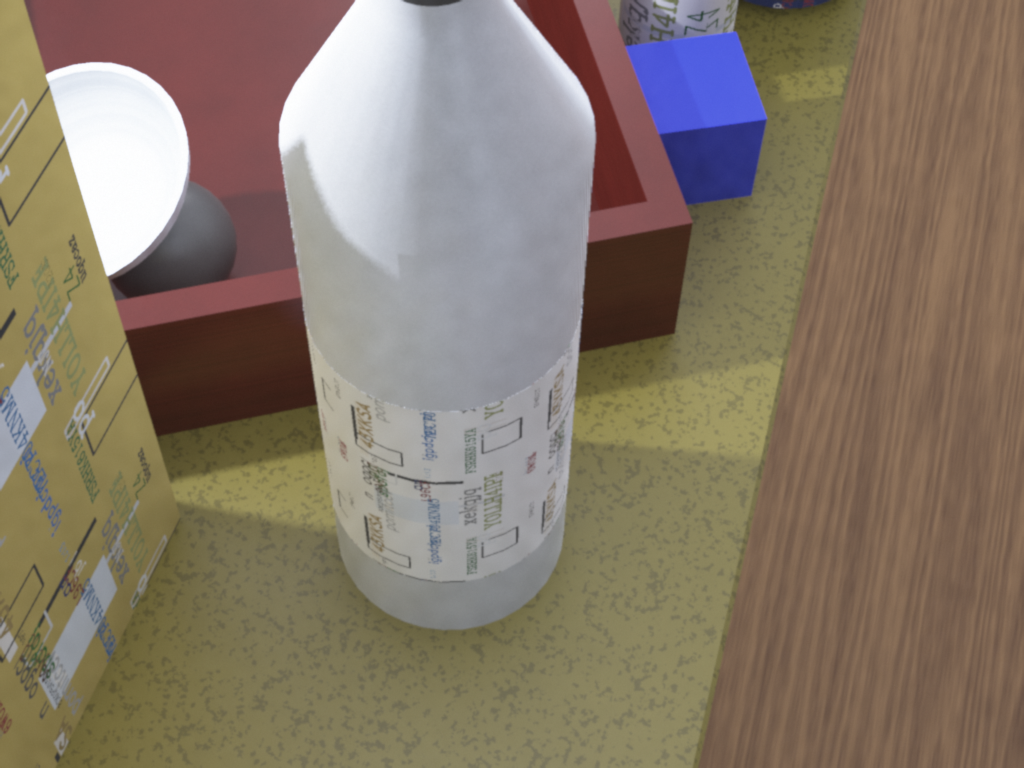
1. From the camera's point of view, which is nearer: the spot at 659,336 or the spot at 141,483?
The spot at 141,483.
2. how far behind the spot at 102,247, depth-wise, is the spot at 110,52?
Approx. 0.124 m.
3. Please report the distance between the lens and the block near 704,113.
Approx. 0.733 m.
